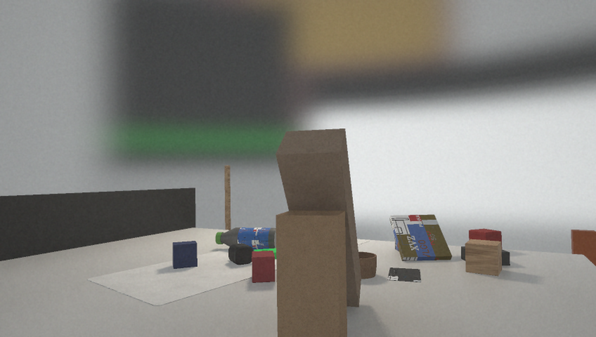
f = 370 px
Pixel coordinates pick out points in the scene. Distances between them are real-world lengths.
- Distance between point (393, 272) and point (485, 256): 16 centimetres
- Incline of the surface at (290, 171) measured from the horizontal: 55 deg
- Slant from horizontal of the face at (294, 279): 90 deg
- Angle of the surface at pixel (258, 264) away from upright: 0 deg
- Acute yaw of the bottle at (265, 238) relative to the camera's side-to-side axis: 11 deg
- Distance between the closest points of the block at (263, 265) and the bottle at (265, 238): 20 centimetres
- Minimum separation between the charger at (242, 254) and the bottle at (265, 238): 8 centimetres
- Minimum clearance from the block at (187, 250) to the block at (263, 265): 14 centimetres
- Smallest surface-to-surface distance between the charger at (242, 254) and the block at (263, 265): 8 centimetres
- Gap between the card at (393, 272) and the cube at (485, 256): 8 centimetres
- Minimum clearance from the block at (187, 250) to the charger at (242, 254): 6 centimetres
